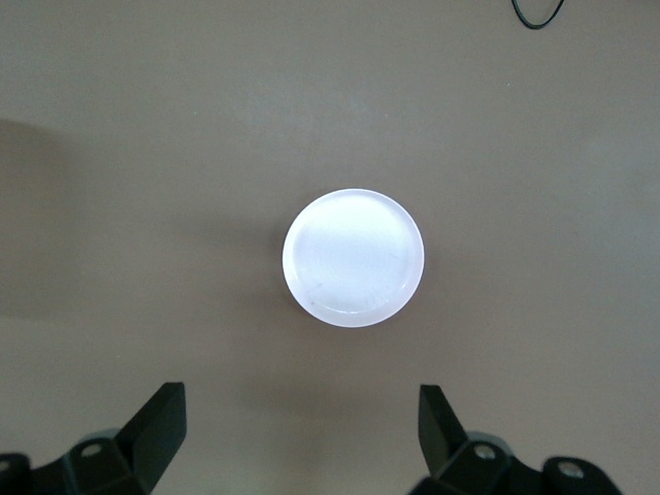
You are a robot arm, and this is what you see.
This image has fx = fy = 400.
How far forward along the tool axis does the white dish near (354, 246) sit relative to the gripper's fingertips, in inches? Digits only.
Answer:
14.7
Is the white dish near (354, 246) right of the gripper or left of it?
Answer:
right
